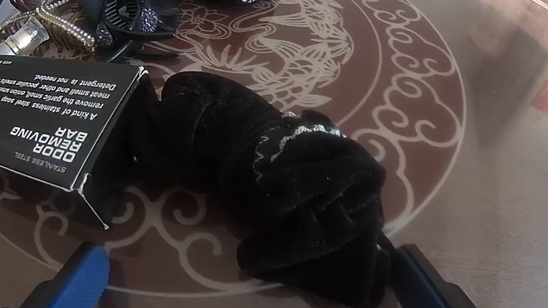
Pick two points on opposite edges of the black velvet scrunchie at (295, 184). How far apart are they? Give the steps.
Physical size ~ 5.2 cm
Edges: (237, 259), (292, 113)
Size in pixels = sqrt((292 - 237)**2 + (259 - 113)**2) = 156 px
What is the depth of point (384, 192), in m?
0.131
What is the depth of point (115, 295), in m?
0.106
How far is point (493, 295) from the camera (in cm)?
10.0
